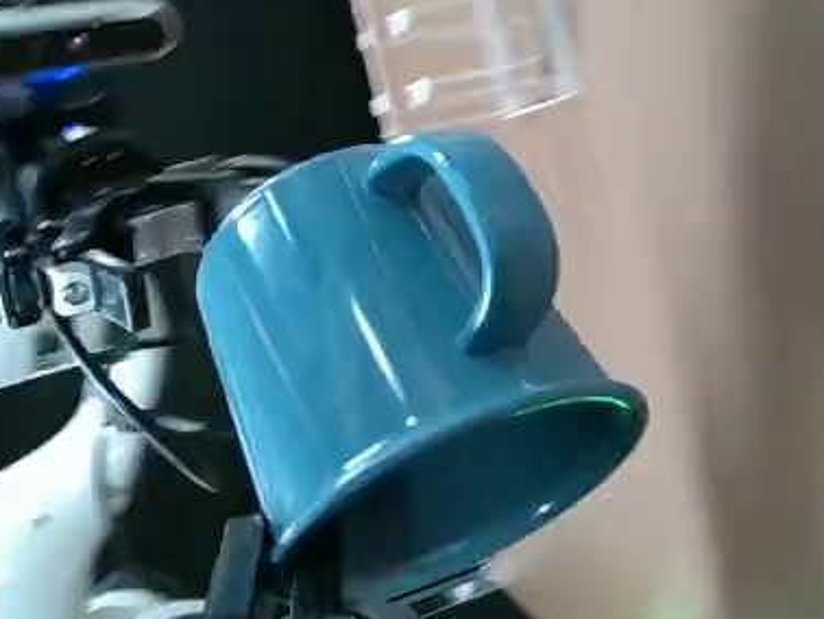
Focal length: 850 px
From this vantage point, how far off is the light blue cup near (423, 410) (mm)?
The light blue cup near (423, 410) sits 131 mm from the camera.
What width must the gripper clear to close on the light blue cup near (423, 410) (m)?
A gripper closing on the light blue cup near (423, 410) needs an opening of about 0.063 m.
